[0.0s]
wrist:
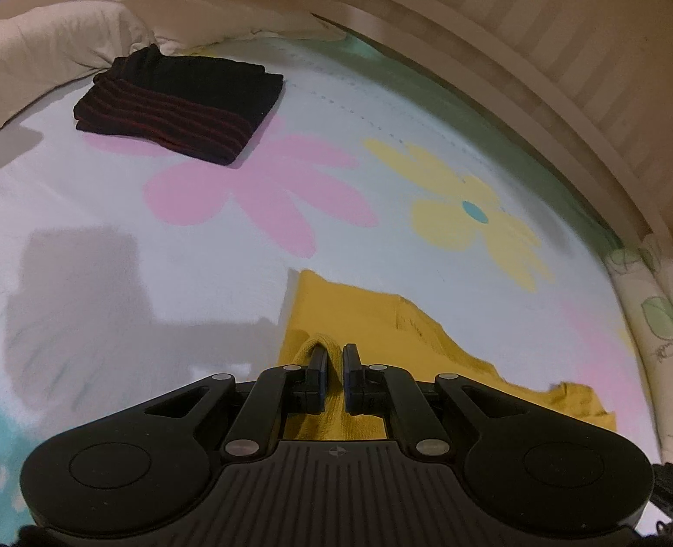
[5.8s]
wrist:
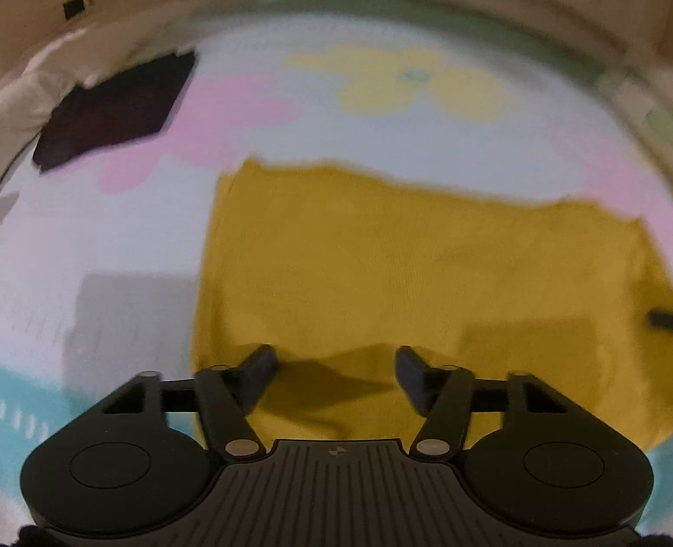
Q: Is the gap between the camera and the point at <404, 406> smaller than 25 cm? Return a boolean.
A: true
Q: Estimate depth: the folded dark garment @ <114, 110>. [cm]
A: 28.6
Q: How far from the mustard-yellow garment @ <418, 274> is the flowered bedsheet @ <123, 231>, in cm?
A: 22.1
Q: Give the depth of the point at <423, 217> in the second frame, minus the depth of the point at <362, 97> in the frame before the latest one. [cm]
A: -28.8
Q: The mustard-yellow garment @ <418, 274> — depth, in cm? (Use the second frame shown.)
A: 19.8
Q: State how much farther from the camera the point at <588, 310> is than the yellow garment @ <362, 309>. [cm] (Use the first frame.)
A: 21.0
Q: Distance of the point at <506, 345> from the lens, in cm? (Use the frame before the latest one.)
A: 28.4
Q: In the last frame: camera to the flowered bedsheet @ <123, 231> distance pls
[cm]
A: 20.9
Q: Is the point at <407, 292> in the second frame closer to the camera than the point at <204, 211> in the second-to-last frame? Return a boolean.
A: true
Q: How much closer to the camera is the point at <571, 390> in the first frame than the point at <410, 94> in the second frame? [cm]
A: 8.1
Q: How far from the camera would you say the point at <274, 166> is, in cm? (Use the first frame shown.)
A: 29.5
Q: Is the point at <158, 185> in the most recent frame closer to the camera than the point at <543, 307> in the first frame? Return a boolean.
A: true
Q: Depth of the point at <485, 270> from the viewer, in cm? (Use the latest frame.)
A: 20.4
